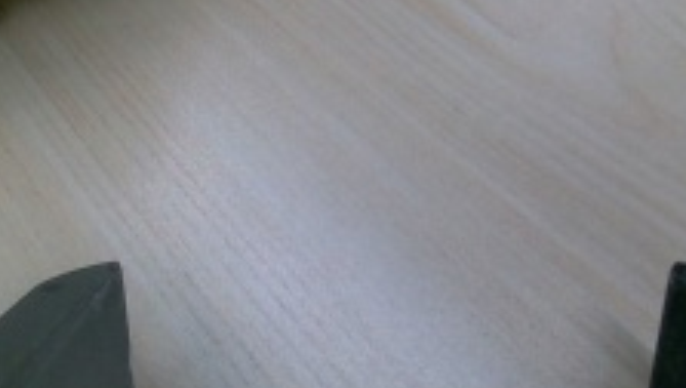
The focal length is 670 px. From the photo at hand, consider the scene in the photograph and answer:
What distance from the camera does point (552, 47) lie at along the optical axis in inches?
5.60

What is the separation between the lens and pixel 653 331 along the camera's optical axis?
10.7 centimetres

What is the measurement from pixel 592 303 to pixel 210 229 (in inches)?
2.59

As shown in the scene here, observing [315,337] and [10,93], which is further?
[10,93]

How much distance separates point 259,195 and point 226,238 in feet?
0.034

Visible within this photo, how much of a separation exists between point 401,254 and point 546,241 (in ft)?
0.083

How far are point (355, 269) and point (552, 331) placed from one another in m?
0.034

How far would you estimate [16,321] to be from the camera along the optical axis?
0.070m

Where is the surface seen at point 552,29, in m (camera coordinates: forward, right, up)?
(0.145, 0.044, 0.034)

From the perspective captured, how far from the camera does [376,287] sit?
11.1 centimetres

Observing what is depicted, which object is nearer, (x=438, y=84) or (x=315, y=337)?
(x=315, y=337)

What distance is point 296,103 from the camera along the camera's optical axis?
0.438 feet

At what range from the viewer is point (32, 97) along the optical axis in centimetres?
13.5

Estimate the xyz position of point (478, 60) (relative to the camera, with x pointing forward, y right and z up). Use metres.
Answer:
(0.140, 0.028, 0.027)

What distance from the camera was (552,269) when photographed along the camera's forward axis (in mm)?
113

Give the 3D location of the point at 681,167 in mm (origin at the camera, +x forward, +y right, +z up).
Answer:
(125, 62, 5)

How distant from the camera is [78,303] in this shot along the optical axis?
7.5cm

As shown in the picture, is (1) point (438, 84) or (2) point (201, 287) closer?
(2) point (201, 287)

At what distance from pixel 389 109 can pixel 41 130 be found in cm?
6.7

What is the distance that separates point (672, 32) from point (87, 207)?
123mm

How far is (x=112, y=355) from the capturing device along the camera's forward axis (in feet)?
0.270
